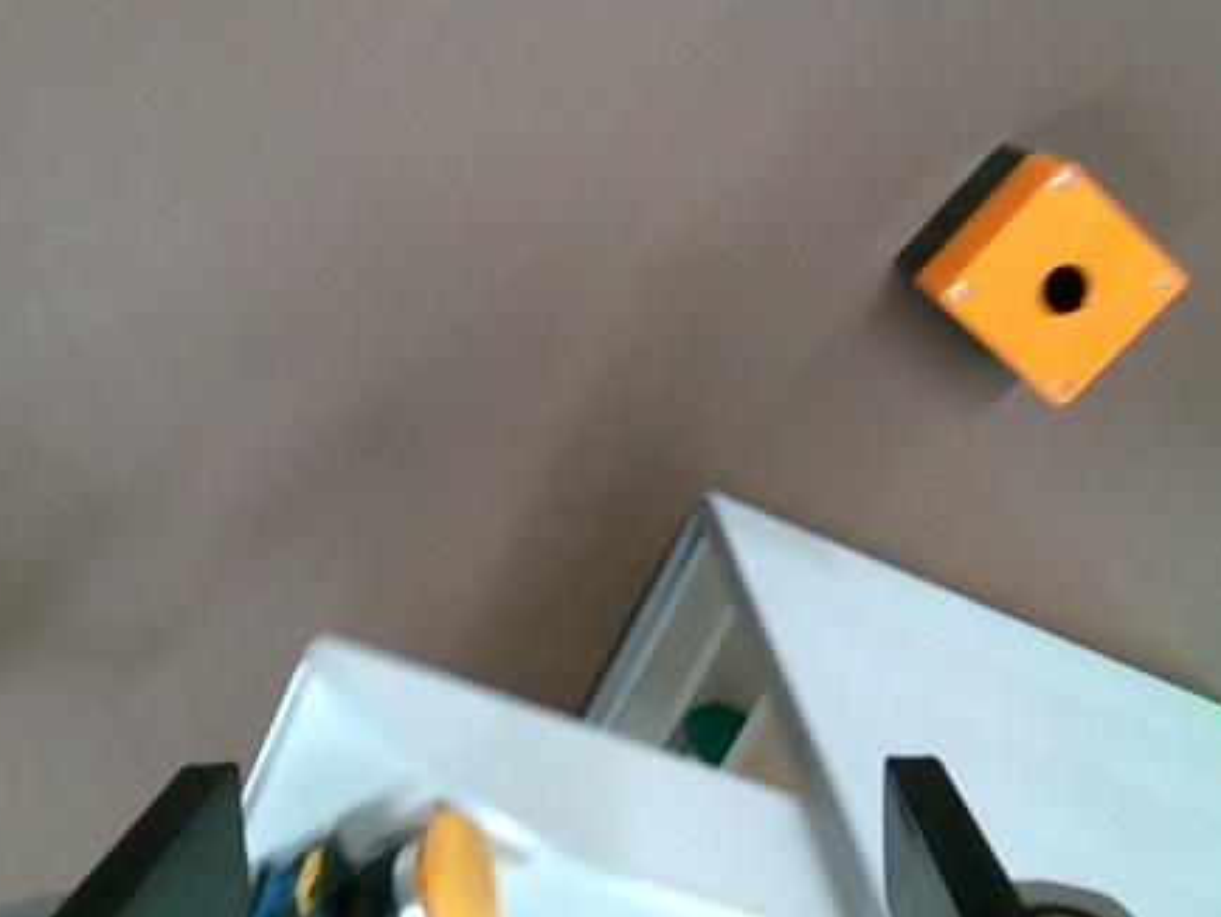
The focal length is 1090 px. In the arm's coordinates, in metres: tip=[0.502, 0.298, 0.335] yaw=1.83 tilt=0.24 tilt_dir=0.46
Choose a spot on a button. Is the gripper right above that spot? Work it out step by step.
Button: pixel (389, 898)
Going straight down, the gripper lands at: (565, 256)
Gap right in the image ≈ -0.051 m
Gap up in the image ≈ -0.117 m
Image right, in the arm's axes = (cos(yaw), sin(yaw)) = (cos(1.83), sin(1.83)) = (-0.256, 0.967)
Image up, in the arm's axes = (-sin(yaw), cos(yaw)) = (-0.967, -0.256)
Move = gap right × image right + gap up × image up = -0.051 × (-0.256, 0.967) + (-0.117) × (-0.967, -0.256) = (0.126, -0.019) m
Target = tip + move = (0.502, 0.298) + (0.126, -0.019) = (0.628, 0.279) m
Distance to move = √(0.126² + (-0.019)²) = 0.127 m
Lined up (within 0.02 m)? 0.127 ≥ 0.02, so no
